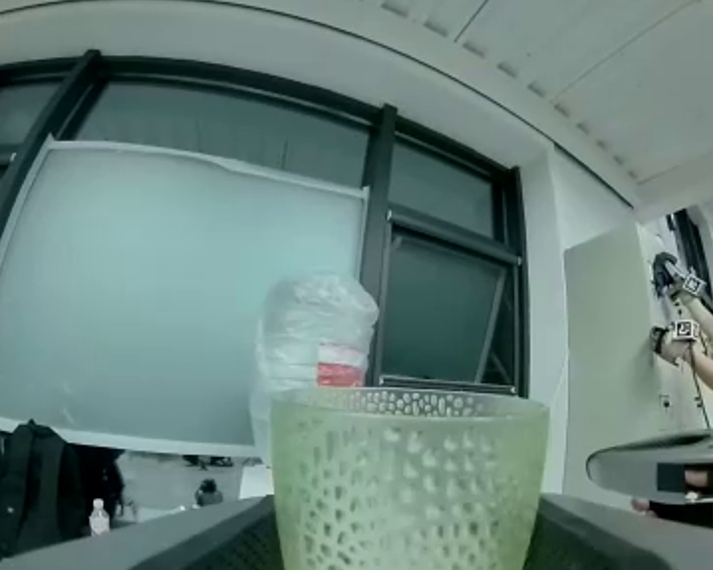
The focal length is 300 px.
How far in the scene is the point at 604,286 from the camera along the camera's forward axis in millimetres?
1087

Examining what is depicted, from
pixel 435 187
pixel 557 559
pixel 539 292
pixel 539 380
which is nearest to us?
pixel 557 559

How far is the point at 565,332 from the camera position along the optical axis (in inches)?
48.32

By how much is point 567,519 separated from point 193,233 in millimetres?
1383

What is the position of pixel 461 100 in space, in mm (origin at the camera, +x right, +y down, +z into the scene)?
(535, -1029, 1498)

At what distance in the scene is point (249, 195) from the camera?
1316 mm

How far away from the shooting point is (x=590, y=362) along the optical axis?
1057 millimetres

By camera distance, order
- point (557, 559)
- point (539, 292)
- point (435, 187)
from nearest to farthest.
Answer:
point (557, 559) → point (539, 292) → point (435, 187)

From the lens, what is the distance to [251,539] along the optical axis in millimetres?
59

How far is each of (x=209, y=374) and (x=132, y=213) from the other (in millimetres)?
744

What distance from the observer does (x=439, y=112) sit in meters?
1.60

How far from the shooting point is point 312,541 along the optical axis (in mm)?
54

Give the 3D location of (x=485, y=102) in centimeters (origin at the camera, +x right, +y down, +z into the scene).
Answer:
(68.1, -105.7, 151.5)

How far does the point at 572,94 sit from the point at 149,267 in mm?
2446

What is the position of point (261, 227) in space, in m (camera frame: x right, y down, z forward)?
(-0.405, -0.251, 1.291)

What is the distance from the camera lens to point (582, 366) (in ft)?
3.57

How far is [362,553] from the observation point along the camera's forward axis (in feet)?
0.16

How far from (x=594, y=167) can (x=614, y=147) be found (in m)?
0.28

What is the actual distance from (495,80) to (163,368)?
217.8 cm

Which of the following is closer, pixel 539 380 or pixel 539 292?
pixel 539 380

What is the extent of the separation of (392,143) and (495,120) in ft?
2.05

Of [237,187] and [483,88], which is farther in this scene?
[483,88]
